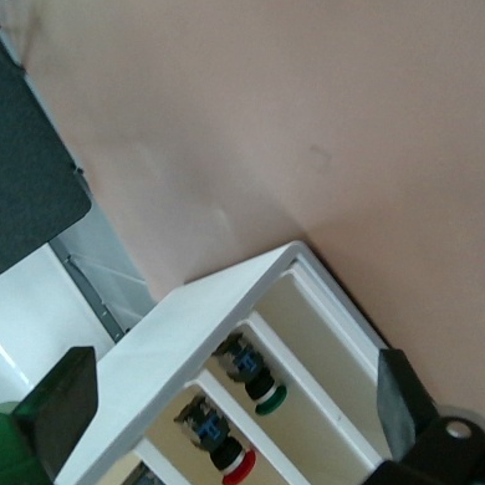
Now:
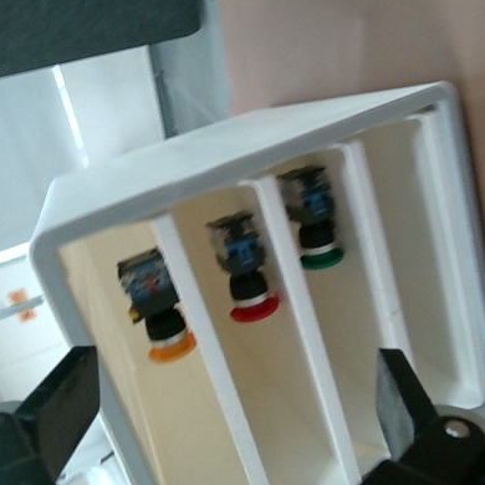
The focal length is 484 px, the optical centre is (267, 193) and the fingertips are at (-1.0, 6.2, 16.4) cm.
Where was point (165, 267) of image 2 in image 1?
[155, 475]
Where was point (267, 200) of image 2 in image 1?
[210, 388]
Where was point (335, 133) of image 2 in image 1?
[238, 315]
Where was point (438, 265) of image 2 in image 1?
[355, 362]
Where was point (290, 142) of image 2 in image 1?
[208, 340]
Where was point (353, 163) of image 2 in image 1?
[258, 329]
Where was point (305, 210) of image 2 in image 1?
[242, 372]
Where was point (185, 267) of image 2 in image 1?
[171, 469]
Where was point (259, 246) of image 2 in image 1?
[220, 418]
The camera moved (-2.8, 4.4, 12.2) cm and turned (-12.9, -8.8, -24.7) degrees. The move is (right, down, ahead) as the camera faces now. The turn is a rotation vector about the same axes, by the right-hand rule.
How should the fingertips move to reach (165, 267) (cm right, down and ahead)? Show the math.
In image 1: (155, 475)
Lens distortion: small, but the parallax is too slight for a reliable depth
Estimated depth ≈ 33.1 cm
Right of the camera = (x - centre x) × depth / focal length = (165 - 267) × 33.1 / 484 = -7.0 cm
Down from the camera = (y - centre y) × depth / focal length = (267 - 193) × 33.1 / 484 = 5.1 cm
From the fingertips = (right, down, depth) - fingertips = (-7.0, 5.1, 33.1) - (-1.0, 6.2, 16.4) = (-6.0, -1.1, 16.7) cm
If I closed now, would that point be between the fingertips? no
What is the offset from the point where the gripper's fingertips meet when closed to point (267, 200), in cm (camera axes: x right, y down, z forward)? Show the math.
In image 1: (210, 388)
Lens distortion: small
Without the rotation = (210, 388) rotated by (12.9, 8.8, 24.7) degrees = (235, 248)
Shift in y = 248 - 200 = 48 px
Pixels from centre = 248 - 193 = 55 px
Depth = (focal length × move down - pixels from centre × move ahead) / shift = (484 × 4.4 - 55 × 12.2) / 48 = (2129.6 - 671) / 48 = 1458.6 / 48 = 30.4 cm
Right of the camera = (x - centre x) × depth / focal length = (267 - 267) × 30.4 / 484 = 0.0 cm
Down from the camera = (y - centre y) × depth / focal length = (200 - 193) × 30.4 / 484 = 0.4 cm
From the fingertips = (right, down, depth) - fingertips = (0.0, 0.4, 30.4) - (-1.0, 6.2, 16.4) = (1.0, -5.8, 14.0) cm
If I closed now, would that point be between the fingertips? no
